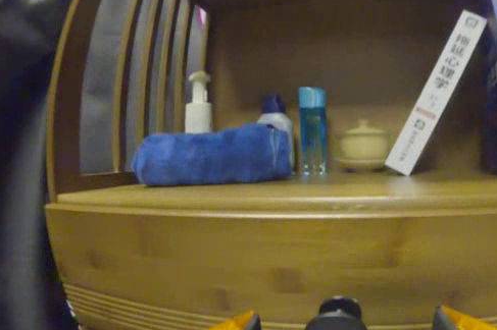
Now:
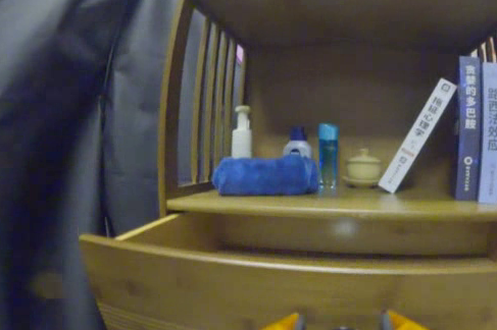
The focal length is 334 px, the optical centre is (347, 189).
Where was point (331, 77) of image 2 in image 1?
[315, 35]
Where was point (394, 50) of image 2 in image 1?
out of view
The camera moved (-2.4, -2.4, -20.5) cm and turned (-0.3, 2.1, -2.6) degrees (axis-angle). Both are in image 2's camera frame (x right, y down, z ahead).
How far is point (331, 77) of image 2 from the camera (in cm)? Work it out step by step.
In image 1: (315, 35)
Lens distortion: too large to triangulate
Depth by eye ≈ 74.3 cm
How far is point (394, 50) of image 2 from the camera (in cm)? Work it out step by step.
In image 1: out of view, so can't triangulate
Depth by eye ≈ 73.4 cm
